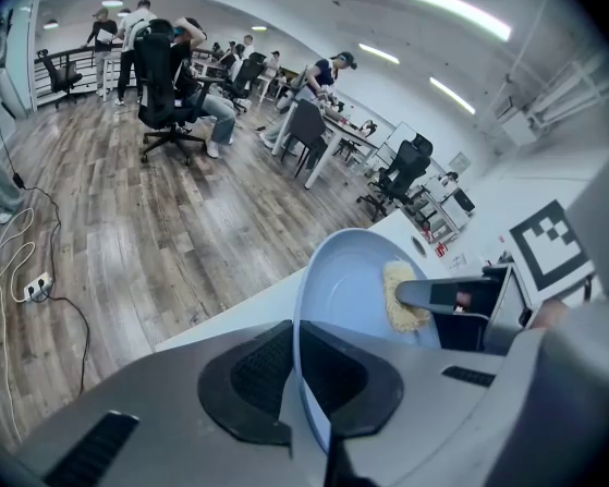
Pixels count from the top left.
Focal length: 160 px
Judging from the image, how far is the blue plate @ x=351, y=287 from pixel x=299, y=134?
[A] 6 ft
[B] 11 ft
[A] 6 ft
I want the depth gap: how far behind pixel x=299, y=134 is pixel x=361, y=113?
[A] 9 ft
[B] 19 ft
[A] 9 ft
What's the depth of pixel x=275, y=141 in this frame?
[A] 7 ft
[B] 3 ft
[A] 7 ft
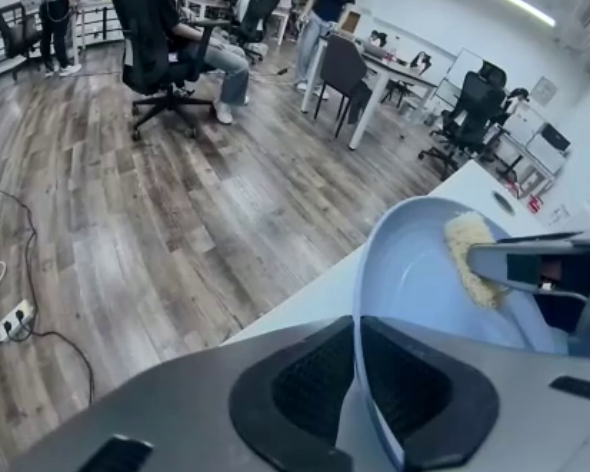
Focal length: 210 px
Judging from the image, how far is pixel x=407, y=63 from the sponge @ x=465, y=233?
[A] 18 ft
[B] 70 ft
[C] 36 ft
[A] 18 ft
What's the depth of pixel x=170, y=279 in this frame?
[A] 4 ft
[B] 3 ft
[B] 3 ft
